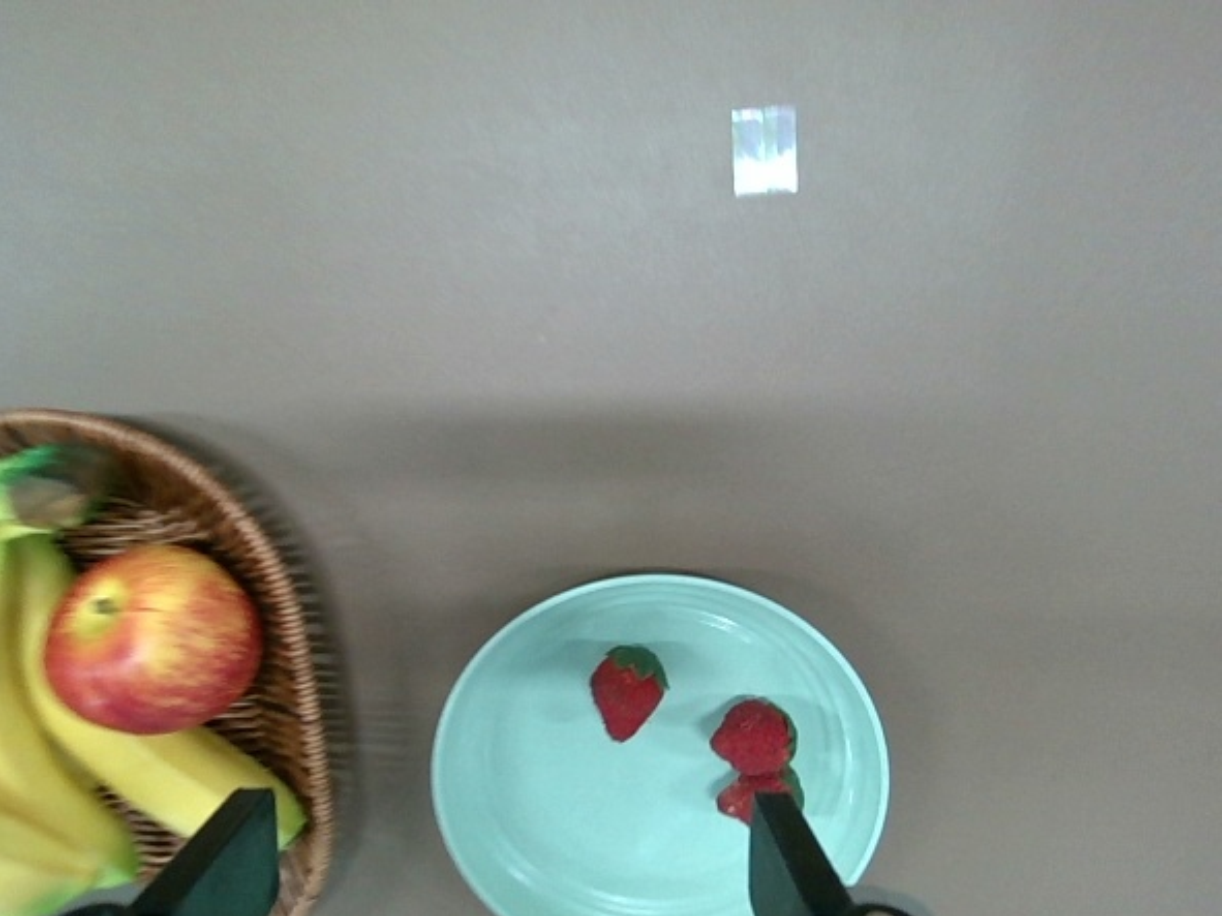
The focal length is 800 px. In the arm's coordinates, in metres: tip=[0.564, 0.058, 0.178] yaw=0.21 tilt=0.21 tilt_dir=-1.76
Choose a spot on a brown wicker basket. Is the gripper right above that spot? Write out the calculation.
Brown wicker basket: at (172, 497)
Spot straight below the gripper: (578, 525)
Offset right in the picture ≈ -0.172 m
Offset up in the picture ≈ 0.017 m
Picture right, in the arm's axes = (cos(yaw), sin(yaw)) = (cos(0.21), sin(0.21)) = (0.978, 0.208)
Picture up, in the arm's axes = (-sin(yaw), cos(yaw)) = (-0.208, 0.978)
Move = offset right * picture right + offset up * picture up = -0.172 * (0.978, 0.208) + 0.017 * (-0.208, 0.978) = (-0.172, -0.019) m
Target = tip + move = (0.564, 0.058) + (-0.172, -0.019) = (0.392, 0.039) m
Distance to move = sqrt((-0.172)^2 + (-0.019)^2) = 0.173 m
Lined up (within 0.02 m)? 0.173 >= 0.02, so no
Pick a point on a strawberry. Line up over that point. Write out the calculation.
Strawberry: at (627, 683)
Spot straight below the gripper: (578, 525)
Offset right in the picture ≈ 0.022 m
Offset up in the picture ≈ -0.057 m
Picture right, in the arm's axes = (cos(yaw), sin(yaw)) = (cos(0.21), sin(0.21)) = (0.978, 0.208)
Picture up, in the arm's axes = (-sin(yaw), cos(yaw)) = (-0.208, 0.978)
Move = offset right * picture right + offset up * picture up = 0.022 * (0.978, 0.208) + (-0.057) * (-0.208, 0.978) = (0.033, -0.051) m
Target = tip + move = (0.564, 0.058) + (0.033, -0.051) = (0.597, 0.007) m
Distance to move = sqrt(0.033^2 + (-0.051)^2) = 0.061 m
Lined up to begin with (within 0.02 m)? 0.061 >= 0.02, so no
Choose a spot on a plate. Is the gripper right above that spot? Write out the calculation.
Plate: at (594, 842)
Spot straight below the gripper: (578, 525)
Offset right in the picture ≈ 0.005 m
Offset up in the picture ≈ -0.157 m
Picture right, in the arm's axes = (cos(yaw), sin(yaw)) = (cos(0.21), sin(0.21)) = (0.978, 0.208)
Picture up, in the arm's axes = (-sin(yaw), cos(yaw)) = (-0.208, 0.978)
Move = offset right * picture right + offset up * picture up = 0.005 * (0.978, 0.208) + (-0.157) * (-0.208, 0.978) = (0.038, -0.153) m
Target = tip + move = (0.564, 0.058) + (0.038, -0.153) = (0.602, -0.095) m
Distance to move = sqrt(0.038^2 + (-0.153)^2) = 0.158 m
Lined up (within 0.02 m)? 0.158 >= 0.02, so no
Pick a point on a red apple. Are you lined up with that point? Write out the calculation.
Red apple: at (154, 642)
Spot straight below the gripper: (578, 525)
Offset right in the picture ≈ -0.153 m
Offset up in the picture ≈ -0.023 m
Picture right, in the arm's axes = (cos(yaw), sin(yaw)) = (cos(0.21), sin(0.21)) = (0.978, 0.208)
Picture up, in the arm's axes = (-sin(yaw), cos(yaw)) = (-0.208, 0.978)
Move = offset right * picture right + offset up * picture up = -0.153 * (0.978, 0.208) + (-0.023) * (-0.208, 0.978) = (-0.145, -0.054) m
Target = tip + move = (0.564, 0.058) + (-0.145, -0.054) = (0.419, 0.004) m
Distance to move = sqrt((-0.145)^2 + (-0.054)^2) = 0.155 m
Lined up (within 0.02 m)? 0.155 >= 0.02, so no
